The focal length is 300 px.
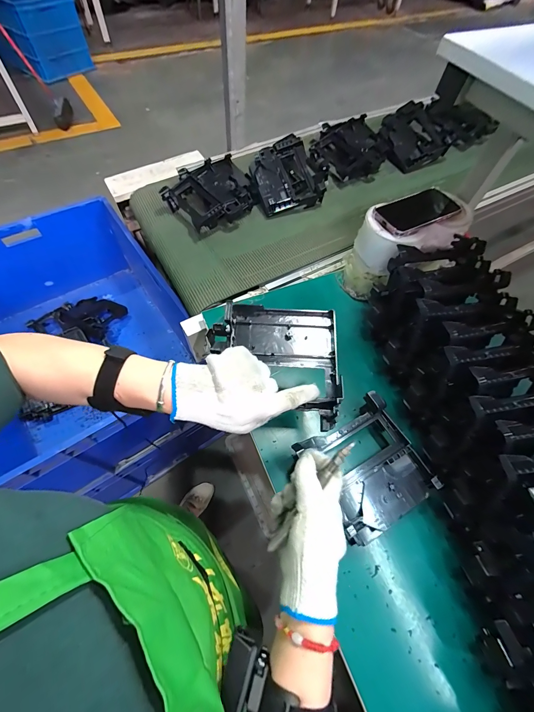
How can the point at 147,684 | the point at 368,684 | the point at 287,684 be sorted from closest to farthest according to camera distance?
the point at 147,684 → the point at 287,684 → the point at 368,684

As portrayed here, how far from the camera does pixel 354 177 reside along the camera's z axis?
0.85 metres

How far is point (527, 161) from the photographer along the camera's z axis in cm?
95.0

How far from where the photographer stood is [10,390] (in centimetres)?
29.8

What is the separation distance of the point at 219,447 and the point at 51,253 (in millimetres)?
972

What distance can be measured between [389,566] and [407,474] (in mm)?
130

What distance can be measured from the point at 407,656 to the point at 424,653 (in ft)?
0.07

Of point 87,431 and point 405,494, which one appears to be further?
point 87,431

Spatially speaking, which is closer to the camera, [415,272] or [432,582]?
[432,582]

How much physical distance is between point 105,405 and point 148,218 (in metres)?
0.66

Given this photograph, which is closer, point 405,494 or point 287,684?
point 287,684

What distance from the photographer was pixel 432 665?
379mm

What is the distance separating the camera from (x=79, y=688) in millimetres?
160

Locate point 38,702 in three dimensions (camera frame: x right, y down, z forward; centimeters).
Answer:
(-11.2, 16.9, 14.7)

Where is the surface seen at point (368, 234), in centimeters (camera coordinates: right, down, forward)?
(19.3, -23.0, 57.0)

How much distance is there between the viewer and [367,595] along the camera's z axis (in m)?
0.41

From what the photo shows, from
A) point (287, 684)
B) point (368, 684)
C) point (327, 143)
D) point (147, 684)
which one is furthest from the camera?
point (327, 143)

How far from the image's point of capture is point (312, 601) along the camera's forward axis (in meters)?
0.28

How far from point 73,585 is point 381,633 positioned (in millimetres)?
413

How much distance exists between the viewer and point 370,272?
0.61 metres

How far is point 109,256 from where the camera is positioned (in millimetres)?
1231

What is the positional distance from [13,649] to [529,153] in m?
1.45

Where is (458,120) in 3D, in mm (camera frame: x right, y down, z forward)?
(624, -768, 982)
